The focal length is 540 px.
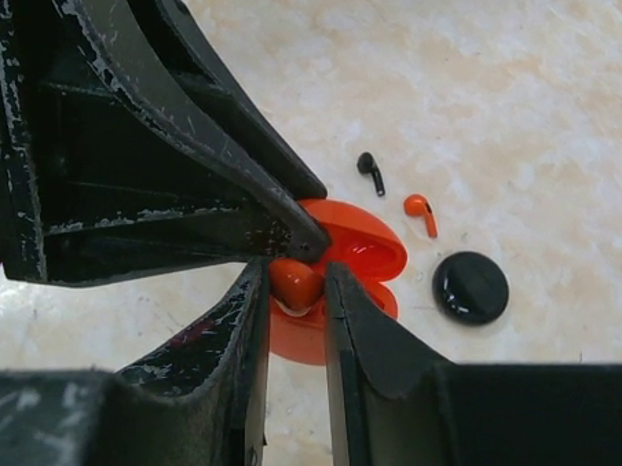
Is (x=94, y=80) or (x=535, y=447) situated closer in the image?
(x=535, y=447)

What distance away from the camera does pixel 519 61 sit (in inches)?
17.89

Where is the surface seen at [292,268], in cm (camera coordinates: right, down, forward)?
(-0.5, 0.9, 14.4)

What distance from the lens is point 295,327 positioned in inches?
6.31

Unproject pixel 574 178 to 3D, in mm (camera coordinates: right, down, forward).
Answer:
(203, -42, 410)

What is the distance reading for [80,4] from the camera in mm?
83

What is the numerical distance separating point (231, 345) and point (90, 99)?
0.057 m

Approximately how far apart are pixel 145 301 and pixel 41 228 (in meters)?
0.211

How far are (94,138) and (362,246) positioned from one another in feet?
0.272

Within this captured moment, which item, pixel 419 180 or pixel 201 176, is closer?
pixel 201 176

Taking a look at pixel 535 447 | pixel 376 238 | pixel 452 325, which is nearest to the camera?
pixel 535 447

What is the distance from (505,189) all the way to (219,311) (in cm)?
33.6

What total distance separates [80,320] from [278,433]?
0.429ft

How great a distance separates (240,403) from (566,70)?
1.556 feet

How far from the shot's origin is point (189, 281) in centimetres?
33.4

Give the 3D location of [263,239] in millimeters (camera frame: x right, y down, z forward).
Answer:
(-14, 2, 157)

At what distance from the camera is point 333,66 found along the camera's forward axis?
0.421 m

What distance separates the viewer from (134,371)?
0.251 feet

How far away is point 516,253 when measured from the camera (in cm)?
37.5

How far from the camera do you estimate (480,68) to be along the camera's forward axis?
44.4 cm

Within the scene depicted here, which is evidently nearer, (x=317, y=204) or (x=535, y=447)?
(x=535, y=447)

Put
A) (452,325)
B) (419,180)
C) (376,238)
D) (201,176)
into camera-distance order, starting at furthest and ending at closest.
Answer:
1. (419,180)
2. (452,325)
3. (376,238)
4. (201,176)

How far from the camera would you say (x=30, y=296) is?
0.316 metres
